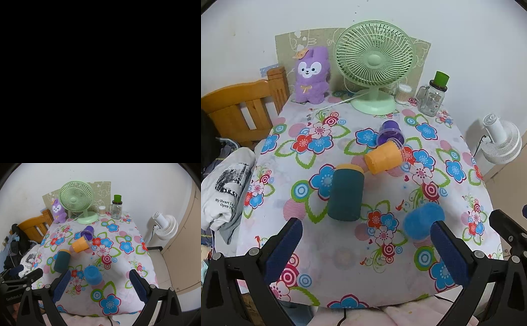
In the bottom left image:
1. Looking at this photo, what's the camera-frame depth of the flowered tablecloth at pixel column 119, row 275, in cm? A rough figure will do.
32 centimetres.
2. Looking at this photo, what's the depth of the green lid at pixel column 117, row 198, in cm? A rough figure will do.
44 centimetres.
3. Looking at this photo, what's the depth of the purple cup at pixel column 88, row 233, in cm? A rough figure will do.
41 centimetres.
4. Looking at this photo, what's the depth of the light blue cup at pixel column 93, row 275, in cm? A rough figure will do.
25 centimetres.
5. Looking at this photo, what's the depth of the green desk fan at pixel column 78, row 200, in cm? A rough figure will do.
36 centimetres.
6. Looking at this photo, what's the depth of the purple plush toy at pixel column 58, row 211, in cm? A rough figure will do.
52 centimetres.
